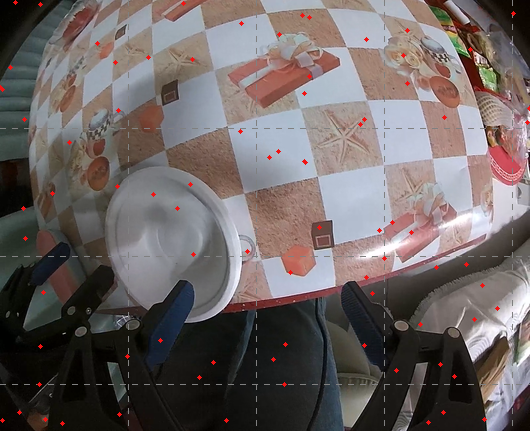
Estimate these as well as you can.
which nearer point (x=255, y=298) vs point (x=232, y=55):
Point (x=232, y=55)
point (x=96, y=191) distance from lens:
19.3 centimetres
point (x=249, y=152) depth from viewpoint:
17.2 centimetres
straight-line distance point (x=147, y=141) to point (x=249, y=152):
11.2 centimetres
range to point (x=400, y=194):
17.1 centimetres
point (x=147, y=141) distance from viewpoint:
17.3 centimetres
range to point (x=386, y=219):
17.8 centimetres
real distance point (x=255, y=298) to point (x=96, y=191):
24.3 centimetres
